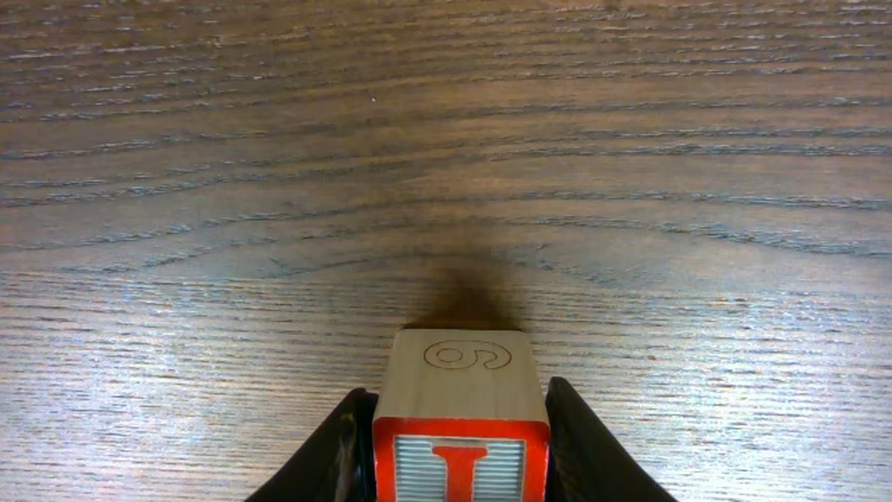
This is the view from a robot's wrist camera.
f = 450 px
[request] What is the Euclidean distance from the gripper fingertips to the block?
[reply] 2.5cm
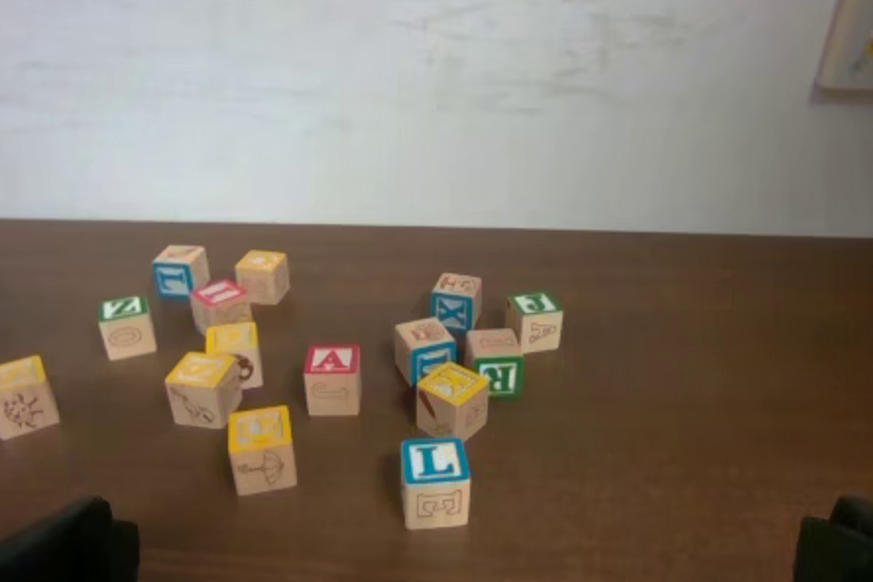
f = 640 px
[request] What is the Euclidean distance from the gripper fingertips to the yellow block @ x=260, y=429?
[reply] 24.4cm
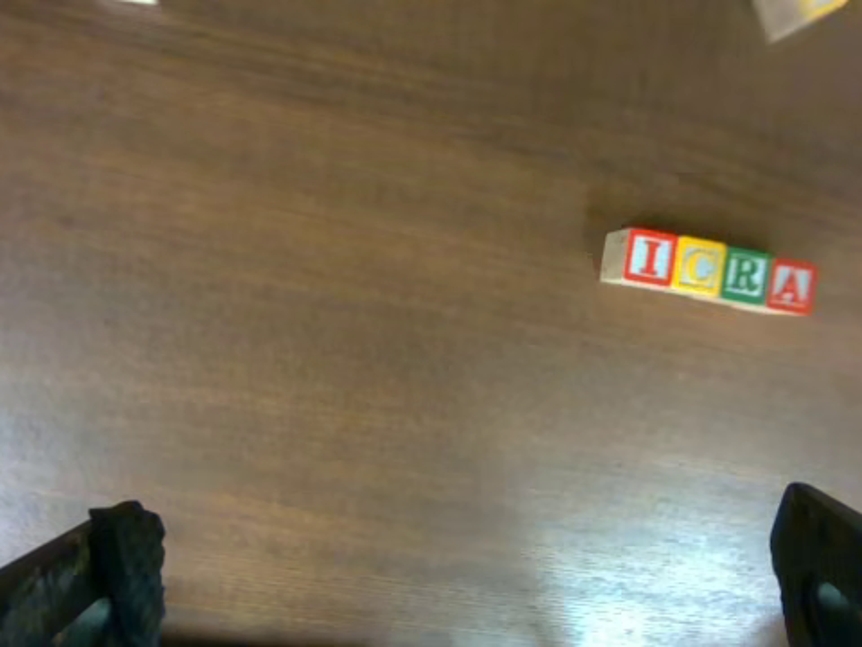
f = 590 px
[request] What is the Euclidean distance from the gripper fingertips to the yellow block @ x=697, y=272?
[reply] 28.2cm
